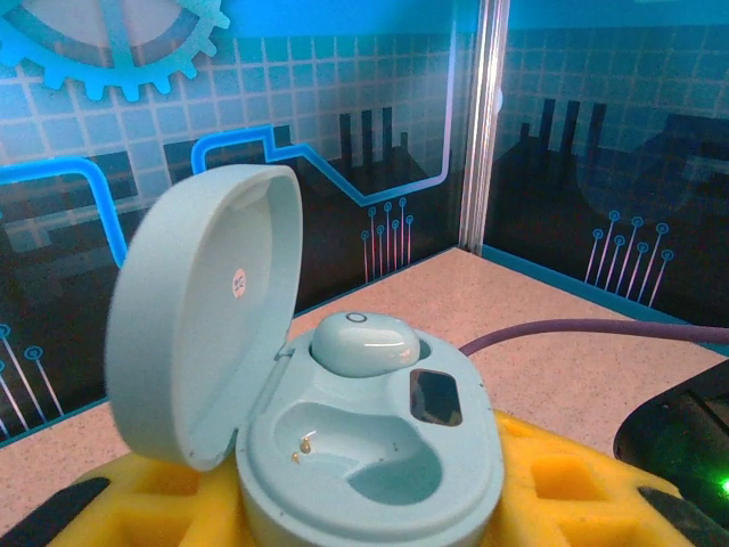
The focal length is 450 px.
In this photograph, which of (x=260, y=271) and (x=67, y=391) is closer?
(x=260, y=271)

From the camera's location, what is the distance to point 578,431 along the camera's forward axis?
1.637ft

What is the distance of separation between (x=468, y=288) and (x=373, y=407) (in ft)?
2.41

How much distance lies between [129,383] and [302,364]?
1.41 inches

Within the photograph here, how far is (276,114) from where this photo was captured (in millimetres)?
602

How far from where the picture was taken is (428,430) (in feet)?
0.21

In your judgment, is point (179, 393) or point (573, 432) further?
point (573, 432)

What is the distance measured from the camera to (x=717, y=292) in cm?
64.9

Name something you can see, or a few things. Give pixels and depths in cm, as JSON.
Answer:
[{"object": "light blue charging case", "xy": [376, 468], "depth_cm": 6.4}]

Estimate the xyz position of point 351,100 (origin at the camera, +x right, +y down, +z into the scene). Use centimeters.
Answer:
(-2.0, -26.1, 67.1)

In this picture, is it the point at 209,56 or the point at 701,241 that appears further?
the point at 701,241

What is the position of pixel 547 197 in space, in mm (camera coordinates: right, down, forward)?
(337, -138, 815)

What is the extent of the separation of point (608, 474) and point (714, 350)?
2.389ft

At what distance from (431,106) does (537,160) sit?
0.22 meters

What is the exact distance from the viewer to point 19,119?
43.3cm

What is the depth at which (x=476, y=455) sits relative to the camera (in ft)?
0.20

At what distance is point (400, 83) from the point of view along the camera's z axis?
71.7cm

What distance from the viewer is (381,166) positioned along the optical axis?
0.76 metres
